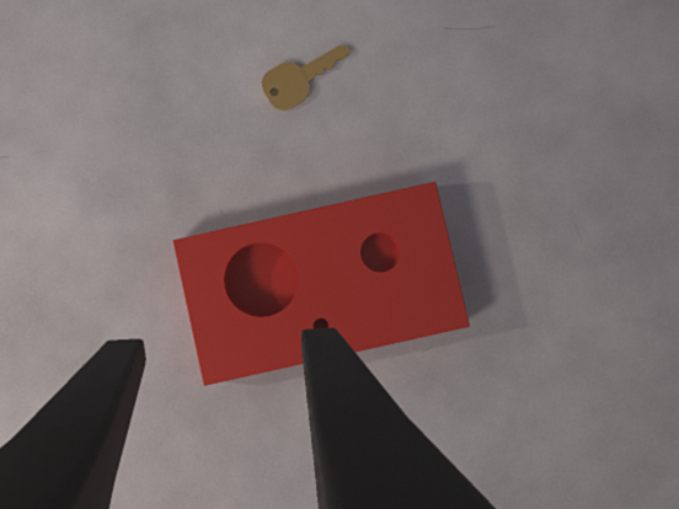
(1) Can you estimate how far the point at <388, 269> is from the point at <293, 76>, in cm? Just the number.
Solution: 10.2
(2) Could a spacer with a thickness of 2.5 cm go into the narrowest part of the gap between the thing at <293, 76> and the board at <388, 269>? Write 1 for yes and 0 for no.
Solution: 1
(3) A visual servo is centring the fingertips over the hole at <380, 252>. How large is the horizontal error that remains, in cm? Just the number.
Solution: 5.5
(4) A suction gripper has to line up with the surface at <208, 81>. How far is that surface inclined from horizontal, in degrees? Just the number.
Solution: 0
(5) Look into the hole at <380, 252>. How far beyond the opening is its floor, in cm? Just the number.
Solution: 0.9
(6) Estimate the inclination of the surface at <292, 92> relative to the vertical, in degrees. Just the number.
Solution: 90
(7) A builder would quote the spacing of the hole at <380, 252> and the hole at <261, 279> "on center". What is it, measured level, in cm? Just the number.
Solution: 5.5
